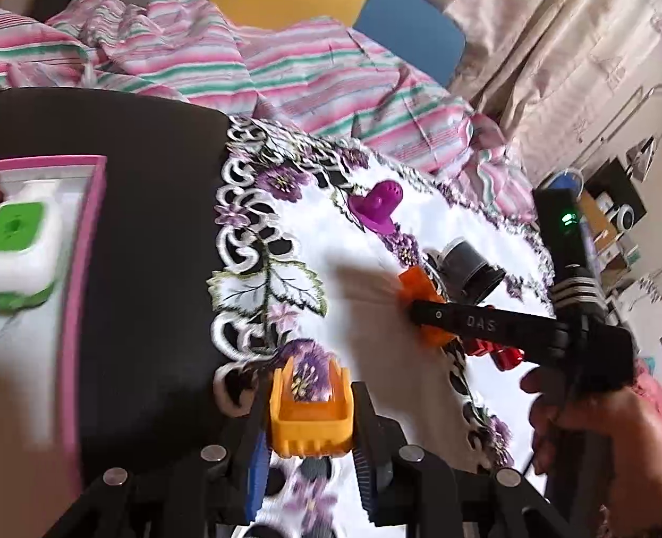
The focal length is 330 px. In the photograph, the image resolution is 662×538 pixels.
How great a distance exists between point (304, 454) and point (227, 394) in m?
0.080

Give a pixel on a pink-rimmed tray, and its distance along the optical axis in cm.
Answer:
(79, 274), 12.1 cm

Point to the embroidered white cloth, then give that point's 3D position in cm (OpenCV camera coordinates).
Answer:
(334,242), at (0.3, -2.3, 27.3)

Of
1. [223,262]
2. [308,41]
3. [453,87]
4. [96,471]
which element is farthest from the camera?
[453,87]

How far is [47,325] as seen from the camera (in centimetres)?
11.9

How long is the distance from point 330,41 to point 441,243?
521 millimetres

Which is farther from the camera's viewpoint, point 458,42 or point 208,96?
point 458,42

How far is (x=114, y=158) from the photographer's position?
221 mm

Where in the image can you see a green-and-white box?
(18, 247)

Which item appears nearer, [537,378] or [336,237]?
[537,378]

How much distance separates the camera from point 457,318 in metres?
0.182

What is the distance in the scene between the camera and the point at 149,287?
170 millimetres

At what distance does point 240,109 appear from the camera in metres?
0.493

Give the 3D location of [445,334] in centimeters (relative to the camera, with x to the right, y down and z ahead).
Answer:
(9.2, 5.0, 24.5)

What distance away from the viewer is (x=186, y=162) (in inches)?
10.19

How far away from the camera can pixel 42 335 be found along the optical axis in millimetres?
115

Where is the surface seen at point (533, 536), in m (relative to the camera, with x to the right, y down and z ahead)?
(0.045, 0.054, 0.041)

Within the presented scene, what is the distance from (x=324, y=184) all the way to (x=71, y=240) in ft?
0.776

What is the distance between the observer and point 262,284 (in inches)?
8.24

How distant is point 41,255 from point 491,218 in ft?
2.171
